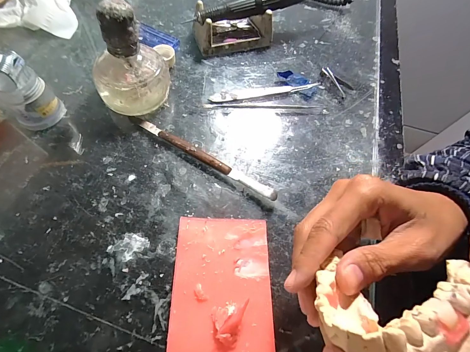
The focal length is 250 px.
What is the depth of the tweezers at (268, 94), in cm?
29.8
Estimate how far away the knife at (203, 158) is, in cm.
25.2
